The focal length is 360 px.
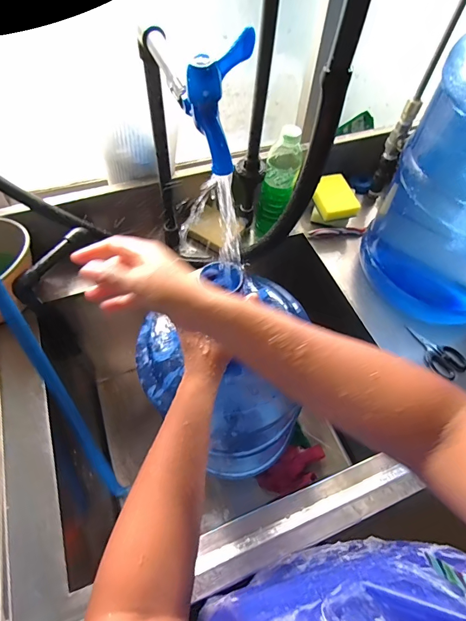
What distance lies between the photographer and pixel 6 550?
430mm

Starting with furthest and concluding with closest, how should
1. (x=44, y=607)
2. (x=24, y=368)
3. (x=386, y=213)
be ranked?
(x=386, y=213) > (x=24, y=368) > (x=44, y=607)

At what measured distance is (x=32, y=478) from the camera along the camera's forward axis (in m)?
0.471

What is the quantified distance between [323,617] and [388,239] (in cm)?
58.4

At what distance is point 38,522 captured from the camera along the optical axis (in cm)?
44.5

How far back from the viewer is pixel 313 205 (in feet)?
2.427

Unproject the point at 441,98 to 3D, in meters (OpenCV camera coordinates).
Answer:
(0.256, -0.259, 0.441)

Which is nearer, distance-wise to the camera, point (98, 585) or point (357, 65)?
point (98, 585)

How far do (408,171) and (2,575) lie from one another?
0.716 metres

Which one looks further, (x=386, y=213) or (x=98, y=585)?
(x=386, y=213)

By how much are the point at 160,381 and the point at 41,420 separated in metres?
0.190

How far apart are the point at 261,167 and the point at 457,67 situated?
11.51 inches

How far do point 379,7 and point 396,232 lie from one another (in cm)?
43.7

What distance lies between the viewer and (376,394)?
281 millimetres

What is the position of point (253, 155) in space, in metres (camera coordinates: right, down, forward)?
(0.034, -0.251, 0.583)

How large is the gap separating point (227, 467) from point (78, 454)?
0.904ft

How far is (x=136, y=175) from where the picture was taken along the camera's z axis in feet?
2.127

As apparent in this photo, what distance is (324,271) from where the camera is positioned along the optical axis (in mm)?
693

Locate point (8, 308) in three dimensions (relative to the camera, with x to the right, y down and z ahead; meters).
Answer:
(-0.294, -0.002, 0.473)

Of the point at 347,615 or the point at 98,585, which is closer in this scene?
the point at 347,615

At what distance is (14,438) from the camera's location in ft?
1.619

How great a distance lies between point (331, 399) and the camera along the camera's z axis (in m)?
0.297

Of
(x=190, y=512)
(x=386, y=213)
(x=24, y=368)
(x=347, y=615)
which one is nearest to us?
(x=347, y=615)
